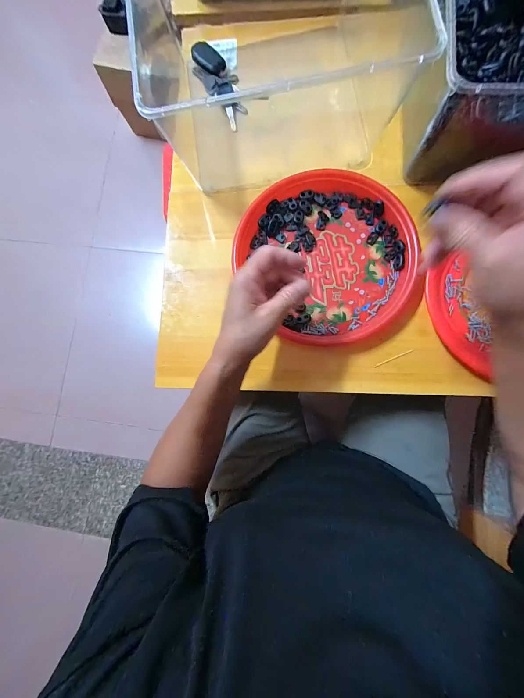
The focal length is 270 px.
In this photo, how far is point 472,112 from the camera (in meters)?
0.27

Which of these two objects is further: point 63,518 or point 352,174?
point 63,518

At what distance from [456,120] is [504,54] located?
0.10 metres

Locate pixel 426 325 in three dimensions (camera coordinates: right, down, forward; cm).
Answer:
(21.7, -3.2, 35.3)

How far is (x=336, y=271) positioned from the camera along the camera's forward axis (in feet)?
1.21

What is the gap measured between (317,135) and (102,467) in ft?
3.39

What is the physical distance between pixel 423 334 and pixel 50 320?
5.607 feet

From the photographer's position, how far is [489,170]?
178 mm

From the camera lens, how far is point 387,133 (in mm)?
385

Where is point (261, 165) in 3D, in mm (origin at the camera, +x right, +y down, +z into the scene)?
(0, -270, 392)

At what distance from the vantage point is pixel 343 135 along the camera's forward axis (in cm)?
38.2

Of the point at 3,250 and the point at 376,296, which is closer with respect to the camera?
the point at 376,296

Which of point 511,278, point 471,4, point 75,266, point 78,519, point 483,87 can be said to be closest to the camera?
point 511,278

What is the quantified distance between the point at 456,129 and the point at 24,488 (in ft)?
4.48

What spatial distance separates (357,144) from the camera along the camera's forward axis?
0.38 m

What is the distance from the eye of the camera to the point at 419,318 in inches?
13.94

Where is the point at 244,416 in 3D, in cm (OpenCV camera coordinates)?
(-2.8, 10.7, 42.6)

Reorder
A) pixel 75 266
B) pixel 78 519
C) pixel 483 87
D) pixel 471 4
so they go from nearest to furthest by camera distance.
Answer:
pixel 483 87, pixel 471 4, pixel 78 519, pixel 75 266

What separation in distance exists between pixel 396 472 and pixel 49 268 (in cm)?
168.9

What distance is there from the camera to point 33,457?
894 mm

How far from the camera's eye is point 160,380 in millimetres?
367

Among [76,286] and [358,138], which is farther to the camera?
[76,286]

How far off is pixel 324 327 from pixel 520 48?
367 millimetres
